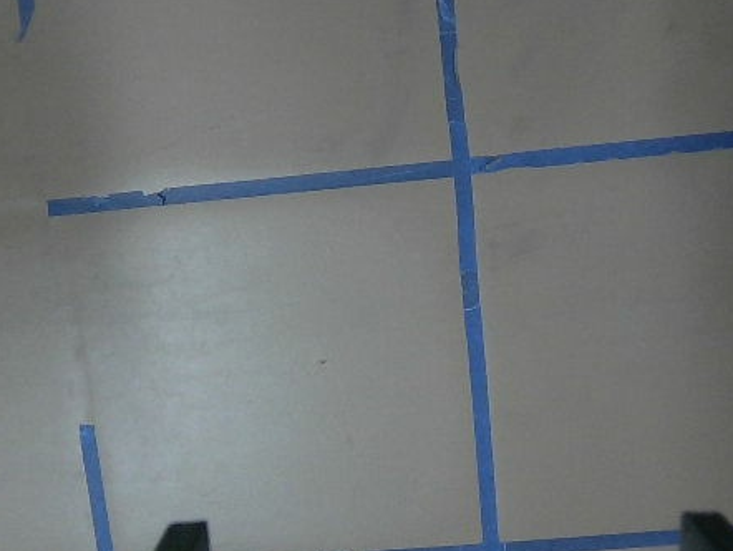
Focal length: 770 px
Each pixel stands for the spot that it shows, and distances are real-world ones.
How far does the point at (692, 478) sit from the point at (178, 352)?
They're about 12.8 inches apart.
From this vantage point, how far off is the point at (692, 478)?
That's 18.6 inches.
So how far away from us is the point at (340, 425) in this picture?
I'd say 19.0 inches.
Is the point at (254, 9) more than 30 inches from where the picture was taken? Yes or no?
no
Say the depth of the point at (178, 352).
19.0 inches.
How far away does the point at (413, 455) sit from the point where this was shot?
19.0 inches from the camera.
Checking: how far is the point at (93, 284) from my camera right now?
Around 18.8 inches.
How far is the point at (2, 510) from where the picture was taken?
Somewhere near 19.9 inches.
